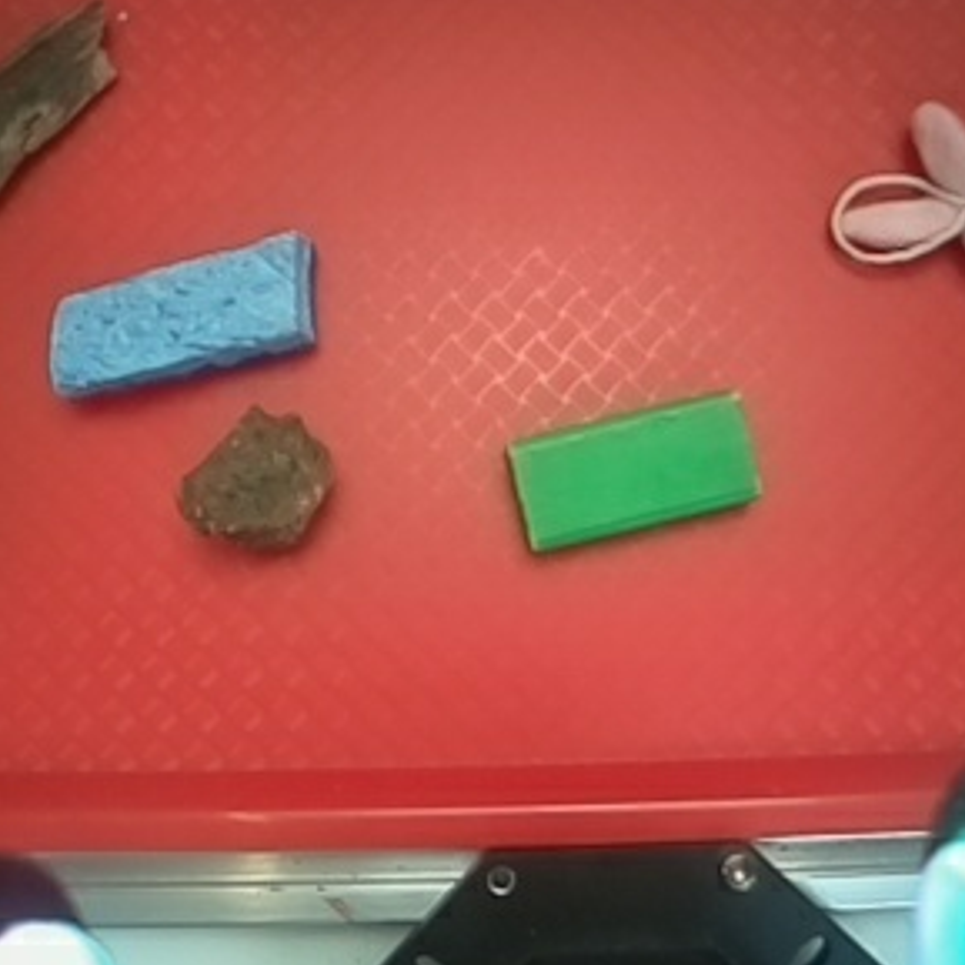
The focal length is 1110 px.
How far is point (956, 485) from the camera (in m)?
0.300
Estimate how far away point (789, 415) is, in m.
0.301
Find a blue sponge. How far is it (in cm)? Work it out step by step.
Location: (225, 308)
Endpoints: (51, 348), (311, 287)
Size in pixels = √((311 - 51)² + (348 - 287)²) = 267 px
Real size ≈ 6.8 cm
Depth = focal length · real size / size in pixels = 1110 · 6.8 / 267 = 28.3 cm
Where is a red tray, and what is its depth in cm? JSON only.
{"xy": [542, 25], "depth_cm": 31.0}
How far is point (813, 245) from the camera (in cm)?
30.6
